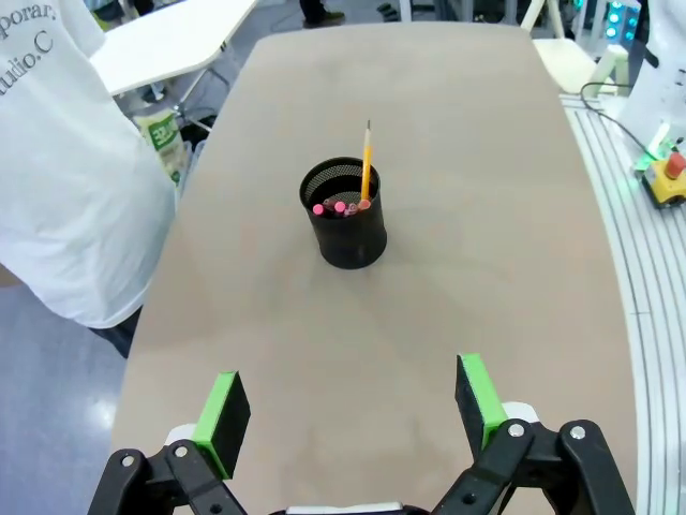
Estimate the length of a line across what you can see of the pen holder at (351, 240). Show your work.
Physical size ≈ 12.5 cm
Edge pixels: (336, 158), (350, 268)
Apparent size = sqrt((350 - 336)^2 + (268 - 158)^2) = 111 px
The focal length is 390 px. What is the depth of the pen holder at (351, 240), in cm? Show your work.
Depth = focal length * physical size / apparent size = 390 * 12.5 / 111 = 43.9 cm
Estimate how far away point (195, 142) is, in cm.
201.1
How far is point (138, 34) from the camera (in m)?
1.04
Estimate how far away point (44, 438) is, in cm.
136.8
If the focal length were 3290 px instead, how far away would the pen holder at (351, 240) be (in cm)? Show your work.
Depth = focal length * physical size / apparent size = 3290 * 12.5 / 111 = 370.5 cm
